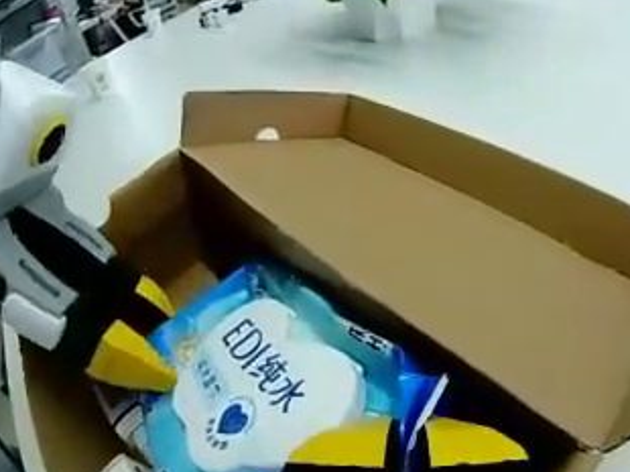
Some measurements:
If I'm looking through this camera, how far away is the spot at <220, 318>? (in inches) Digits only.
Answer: 8.4
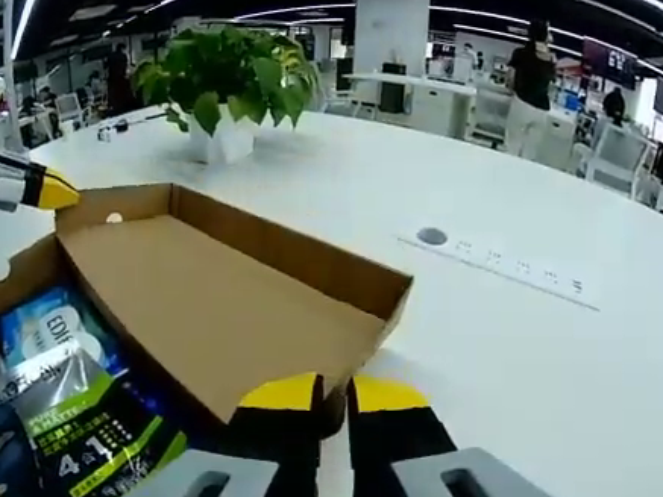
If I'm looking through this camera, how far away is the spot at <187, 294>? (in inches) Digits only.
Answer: 8.1
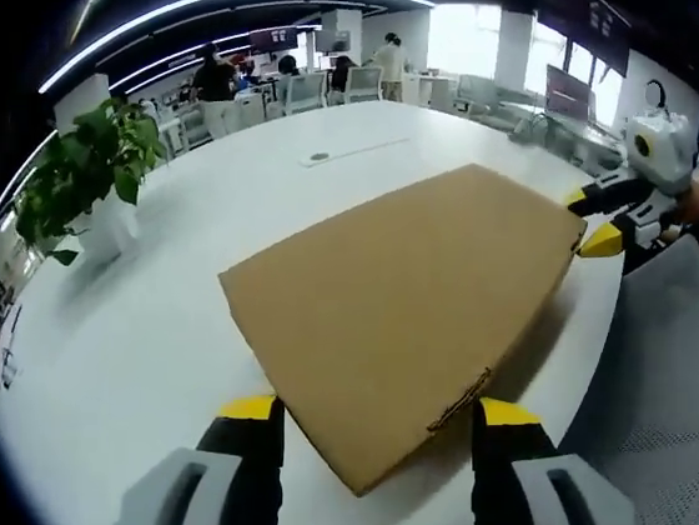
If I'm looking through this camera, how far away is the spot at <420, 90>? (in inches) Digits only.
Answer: 140.8
